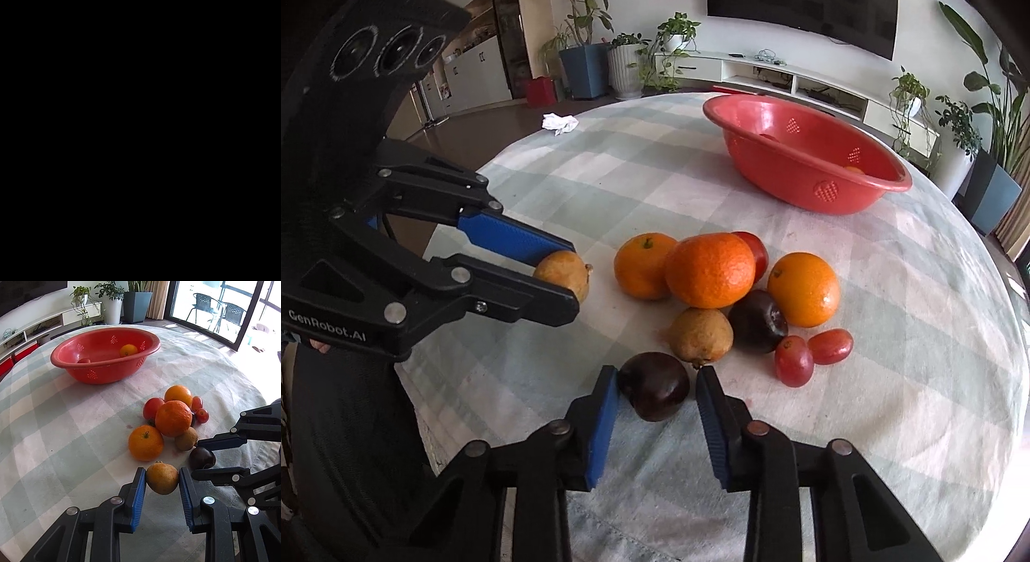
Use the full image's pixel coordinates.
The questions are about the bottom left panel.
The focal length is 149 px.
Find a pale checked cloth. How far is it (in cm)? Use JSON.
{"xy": [46, 425], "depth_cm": 16.5}
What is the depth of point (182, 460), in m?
0.171
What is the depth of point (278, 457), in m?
0.182
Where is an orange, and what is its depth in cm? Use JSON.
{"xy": [127, 350], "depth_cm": 24.8}
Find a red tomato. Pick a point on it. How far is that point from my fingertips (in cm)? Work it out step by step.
Where the fingertips would meet: at (161, 472), depth ≈ 13.1 cm
Red tomato: at (152, 406), depth ≈ 17.7 cm
Forward = object depth − fingertip depth = 17.7 − 13.1 = 4.6 cm
Right of the fingertips ≈ -1.1 cm
Down from the fingertips ≈ -6.8 cm
Total distance = √(forward² + right² + down²) = √(4.6² + (-1.1)² + (-6.8)²) = 8.3 cm
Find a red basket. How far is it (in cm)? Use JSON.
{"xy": [98, 368], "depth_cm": 16.9}
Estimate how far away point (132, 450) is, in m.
0.149
